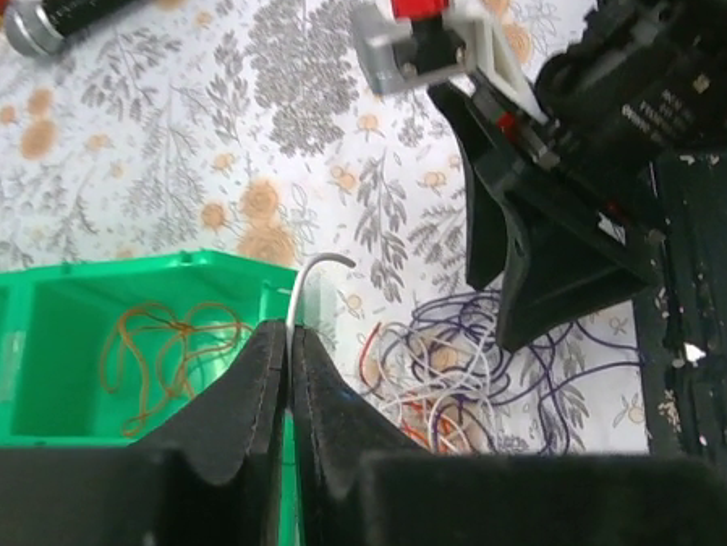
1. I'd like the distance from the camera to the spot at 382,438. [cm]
Approximately 8.2 cm
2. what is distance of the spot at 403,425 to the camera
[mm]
Approximately 398 mm
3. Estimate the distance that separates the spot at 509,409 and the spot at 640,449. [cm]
Approximately 7.1 cm
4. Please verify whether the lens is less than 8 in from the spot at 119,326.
No
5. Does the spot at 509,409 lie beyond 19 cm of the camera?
Yes
